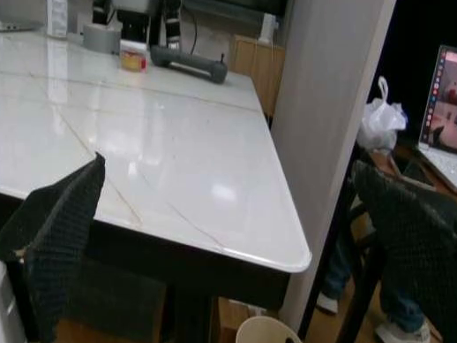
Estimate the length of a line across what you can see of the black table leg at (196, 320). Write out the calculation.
Physical size ~ 4.2 cm
Endpoints: (176, 320), (210, 321)
Size in pixels = sqrt((210 - 176)**2 + (321 - 320)**2) = 34 px
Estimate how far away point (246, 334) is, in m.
0.89
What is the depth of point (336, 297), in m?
1.35
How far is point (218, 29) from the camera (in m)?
2.43
